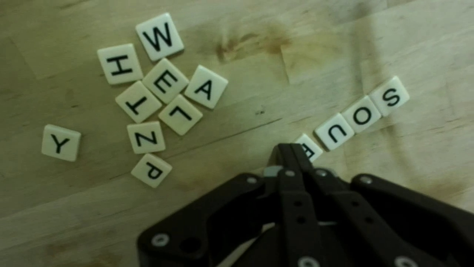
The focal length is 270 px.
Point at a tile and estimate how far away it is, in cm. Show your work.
Location: (117, 56)
Edges: (103, 69), (137, 58)
Apparent size = √((137 - 103)² + (69 - 58)²) = 36 px
Actual size ≈ 1.9 cm
Depth = focal length × actual size / apparent size = 270 × 1.9 / 36 = 14.2 cm
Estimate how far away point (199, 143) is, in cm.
16.8
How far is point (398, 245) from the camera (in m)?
0.074
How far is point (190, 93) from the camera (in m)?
0.151
